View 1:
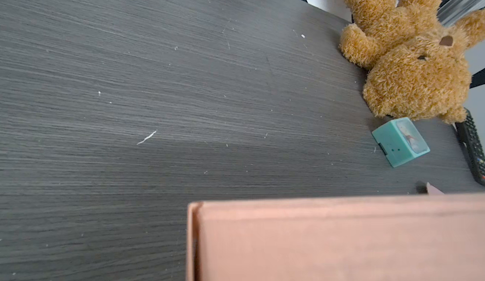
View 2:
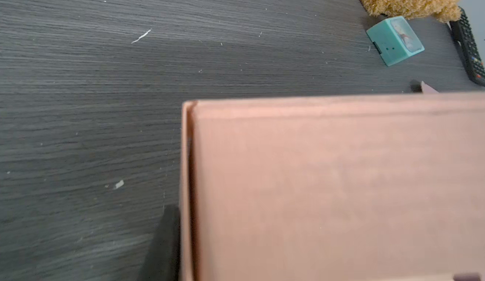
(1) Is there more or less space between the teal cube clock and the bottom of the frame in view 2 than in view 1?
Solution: More.
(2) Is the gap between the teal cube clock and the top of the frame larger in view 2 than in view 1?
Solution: No.
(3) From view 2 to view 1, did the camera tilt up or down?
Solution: Up.
